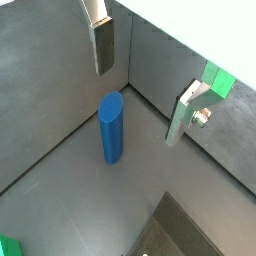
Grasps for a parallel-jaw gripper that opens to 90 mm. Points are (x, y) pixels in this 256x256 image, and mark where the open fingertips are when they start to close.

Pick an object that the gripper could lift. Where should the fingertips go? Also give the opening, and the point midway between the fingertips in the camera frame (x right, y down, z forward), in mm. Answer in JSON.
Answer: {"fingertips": [[94, 122], [129, 122]], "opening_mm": 59, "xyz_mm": [-22, -9, 271]}

